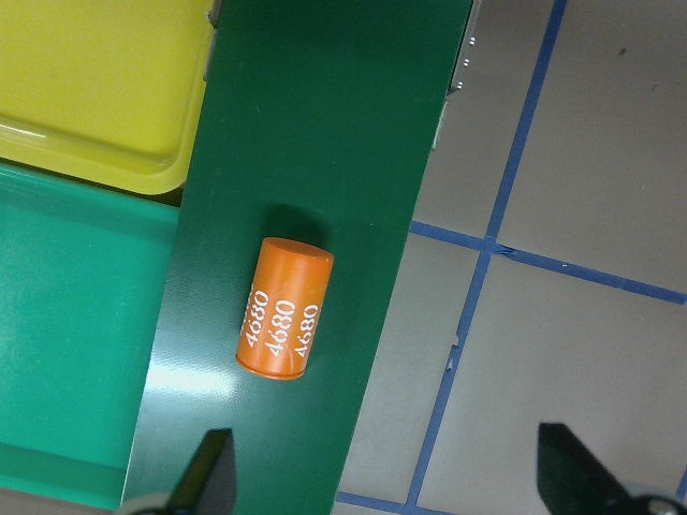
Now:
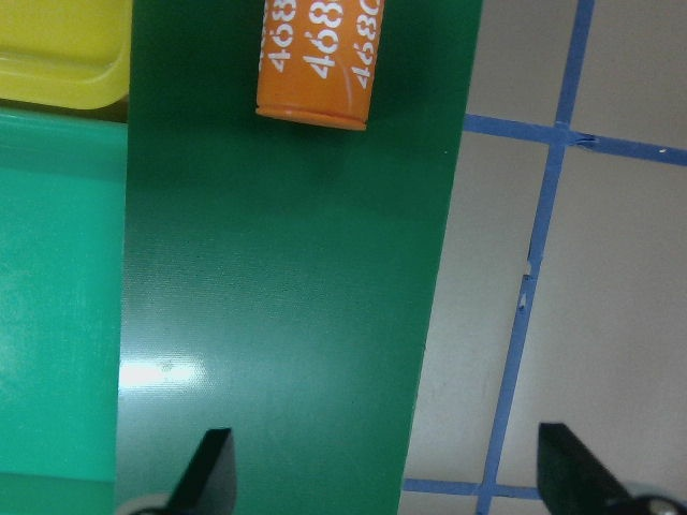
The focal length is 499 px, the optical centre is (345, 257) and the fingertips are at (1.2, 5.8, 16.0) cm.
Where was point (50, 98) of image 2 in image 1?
[117, 182]
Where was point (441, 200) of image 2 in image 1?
[384, 301]
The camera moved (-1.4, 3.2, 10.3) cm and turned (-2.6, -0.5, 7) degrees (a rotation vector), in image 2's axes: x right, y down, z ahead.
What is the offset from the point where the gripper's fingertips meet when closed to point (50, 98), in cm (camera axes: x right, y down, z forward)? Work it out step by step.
In image 1: (117, 182)
Lens distortion: small
Without the rotation = (117, 182) rotated by (2.6, 0.5, -7) degrees = (112, 187)
Parallax in y = 187 - 98 = 89 px
Pixels from centre = 187 - 257 = -70 px
Depth = (focal length × move down - pixels from centre × move ahead) / parallax = (499 × 3.2 - (-70) × 10.3) / 89 = (1596.8 - (-721)) / 89 = 2317.8 / 89 = 26.0 cm
Right of the camera = (x - centre x) × depth / focal length = (50 - 345) × 26.0 / 499 = -15.4 cm
Down from the camera = (y - centre y) × depth / focal length = (98 - 257) × 26.0 / 499 = -8.3 cm
From the fingertips = (right, down, depth) - fingertips = (-15.4, -8.3, 26.0) - (1.2, 5.8, 16.0) = (-16.6, -14.1, 10.0) cm
Would the fingertips close on that exact spot? no
